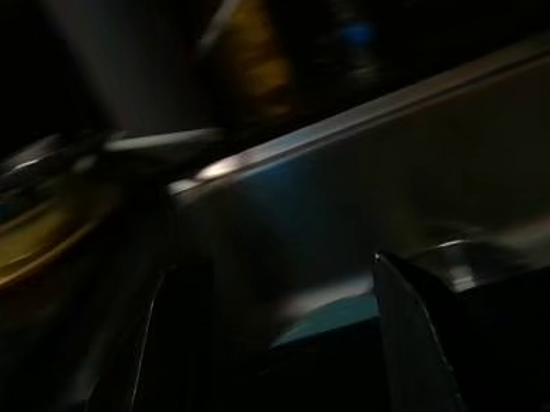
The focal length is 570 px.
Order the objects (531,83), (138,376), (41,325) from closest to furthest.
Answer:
(138,376) < (41,325) < (531,83)

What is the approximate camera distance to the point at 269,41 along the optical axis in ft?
2.093

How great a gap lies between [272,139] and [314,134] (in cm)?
4.9

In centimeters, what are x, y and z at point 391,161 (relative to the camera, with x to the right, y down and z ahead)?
(12.0, -4.7, 59.1)

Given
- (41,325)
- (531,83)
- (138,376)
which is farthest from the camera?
(531,83)

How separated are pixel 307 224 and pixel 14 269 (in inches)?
11.63

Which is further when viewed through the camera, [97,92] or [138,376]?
[97,92]

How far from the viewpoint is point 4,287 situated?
0.487 metres

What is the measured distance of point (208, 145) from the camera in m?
0.623

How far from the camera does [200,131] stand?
598 mm

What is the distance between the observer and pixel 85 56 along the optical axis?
0.597 metres

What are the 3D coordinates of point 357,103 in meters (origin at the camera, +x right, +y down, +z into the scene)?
(0.087, -0.109, 0.600)

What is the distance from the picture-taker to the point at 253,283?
622 mm

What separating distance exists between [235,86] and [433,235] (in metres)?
0.283

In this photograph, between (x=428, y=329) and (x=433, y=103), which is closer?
(x=428, y=329)

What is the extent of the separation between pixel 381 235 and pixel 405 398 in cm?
53.5

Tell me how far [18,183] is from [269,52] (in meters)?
0.310

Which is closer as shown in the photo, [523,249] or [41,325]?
[41,325]

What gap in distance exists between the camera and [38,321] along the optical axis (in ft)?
1.340

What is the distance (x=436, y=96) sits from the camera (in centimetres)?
57.2

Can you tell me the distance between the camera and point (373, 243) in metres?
0.618

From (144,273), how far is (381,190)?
262mm

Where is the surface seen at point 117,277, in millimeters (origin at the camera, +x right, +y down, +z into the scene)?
(-131, 59, 468)
